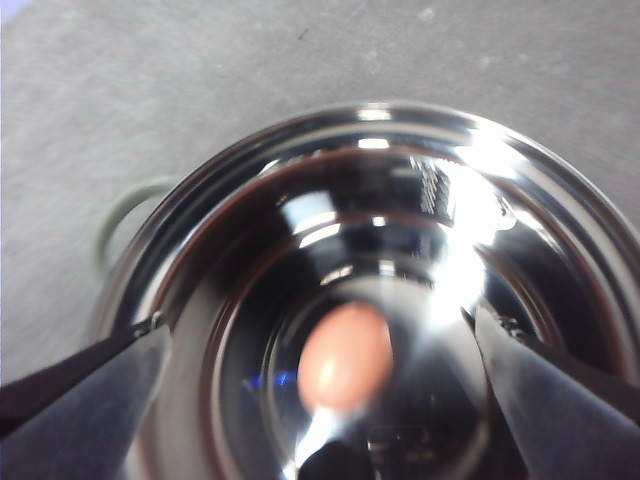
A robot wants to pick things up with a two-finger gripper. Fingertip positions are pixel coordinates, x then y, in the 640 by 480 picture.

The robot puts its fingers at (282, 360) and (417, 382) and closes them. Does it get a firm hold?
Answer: Yes

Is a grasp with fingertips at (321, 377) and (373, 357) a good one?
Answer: No

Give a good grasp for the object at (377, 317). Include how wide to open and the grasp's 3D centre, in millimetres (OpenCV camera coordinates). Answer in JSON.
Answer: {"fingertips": [[282, 394], [410, 341]], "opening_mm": 76, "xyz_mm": [11, 71, 248]}

